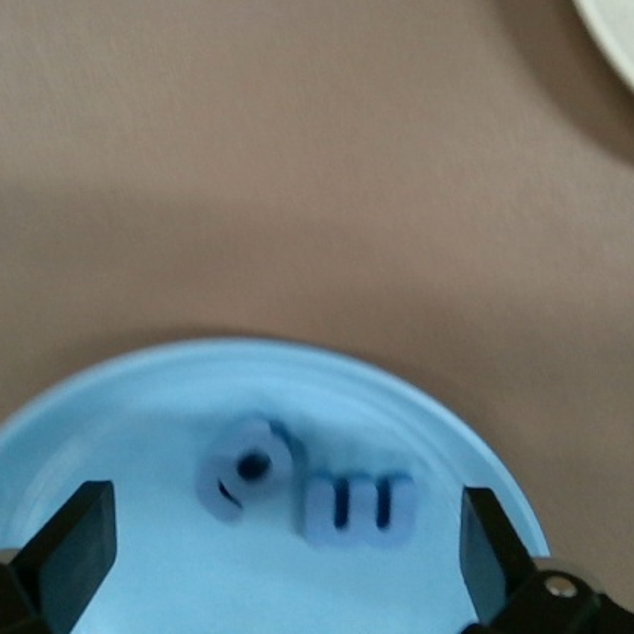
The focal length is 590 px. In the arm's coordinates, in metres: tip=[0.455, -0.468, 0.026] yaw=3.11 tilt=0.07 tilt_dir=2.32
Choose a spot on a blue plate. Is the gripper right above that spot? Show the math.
Blue plate: pixel (194, 580)
Going straight down, the gripper lands at: (290, 477)
Error right in the image ≈ -0.034 m
Error up in the image ≈ -0.039 m
Image right, in the arm's axes = (cos(yaw), sin(yaw)) = (cos(3.11), sin(3.11)) = (-1.000, 0.032)
Image up, in the arm's axes = (-sin(yaw), cos(yaw)) = (-0.032, -1.000)
Move = error right · image right + error up · image up = -0.034 · (-1.000, 0.032) + (-0.039) · (-0.032, -1.000) = (0.035, 0.038) m
New position = tip + move = (0.455, -0.468) + (0.035, 0.038) = (0.490, -0.430) m
Distance to move = √(0.035² + 0.038²) = 0.052 m
Lined up (within 0.02 m)? 0.052 ≥ 0.02, so no
